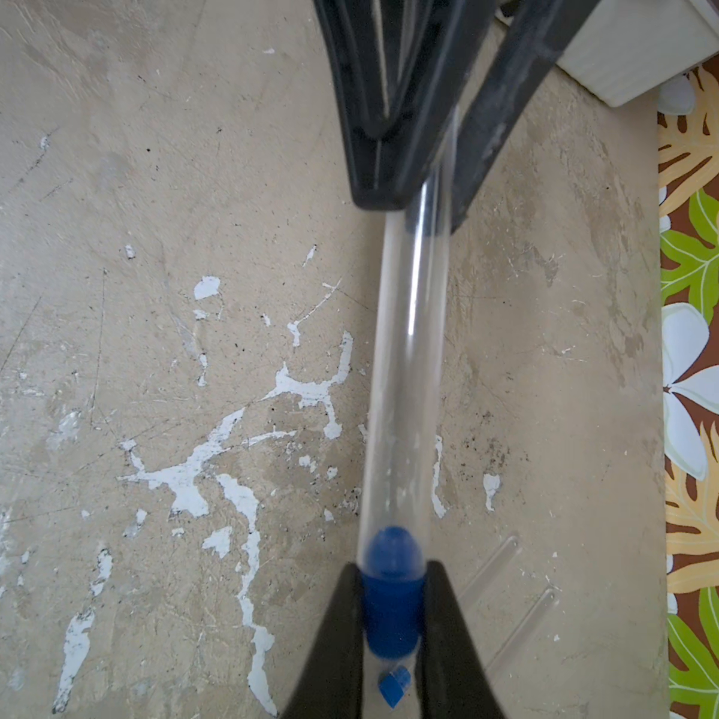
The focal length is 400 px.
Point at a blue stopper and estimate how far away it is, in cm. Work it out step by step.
Pixel: (394, 590)
Opposite edges: (364, 594), (422, 592)
Apparent size = √((422 − 364)² + (594 − 592)²) = 58 px
Real size ≈ 1.2 cm
Distance from the camera = focal length × real size / apparent size = 400 × 1.2 / 58 = 8.3 cm
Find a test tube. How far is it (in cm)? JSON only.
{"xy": [414, 263], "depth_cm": 8.5}
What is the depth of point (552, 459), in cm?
40.5
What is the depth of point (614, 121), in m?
0.530
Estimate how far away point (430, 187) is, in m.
0.086
